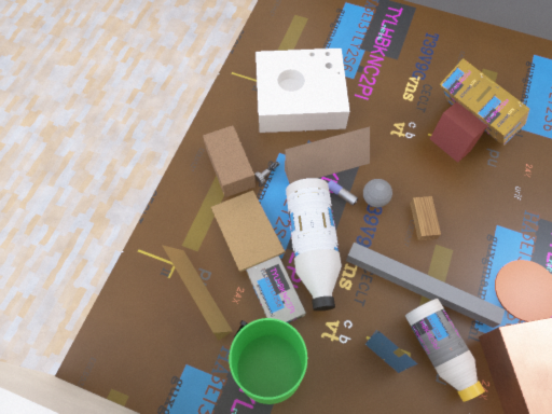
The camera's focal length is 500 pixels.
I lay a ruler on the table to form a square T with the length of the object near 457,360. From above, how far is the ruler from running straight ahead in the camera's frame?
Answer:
Approx. 65°
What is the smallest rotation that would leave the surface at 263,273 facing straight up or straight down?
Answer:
Approx. 0°
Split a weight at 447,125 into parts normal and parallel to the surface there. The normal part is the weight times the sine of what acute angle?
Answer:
Approx. 1°
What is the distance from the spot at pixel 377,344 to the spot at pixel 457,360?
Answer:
Approx. 9.9 centimeters
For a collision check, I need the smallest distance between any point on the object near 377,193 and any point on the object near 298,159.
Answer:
Approx. 4.3 centimeters
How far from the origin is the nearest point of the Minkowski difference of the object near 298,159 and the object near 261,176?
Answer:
Approx. 0.9 centimeters
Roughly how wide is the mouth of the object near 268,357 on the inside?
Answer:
Approx. 8.5 centimeters
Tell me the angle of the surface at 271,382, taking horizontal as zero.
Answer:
Approx. 0°
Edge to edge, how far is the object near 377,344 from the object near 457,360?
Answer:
Approx. 2.2 centimeters
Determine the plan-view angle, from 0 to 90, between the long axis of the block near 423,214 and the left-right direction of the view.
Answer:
Approx. 85°
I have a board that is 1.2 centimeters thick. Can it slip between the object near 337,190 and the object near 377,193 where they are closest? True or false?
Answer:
False
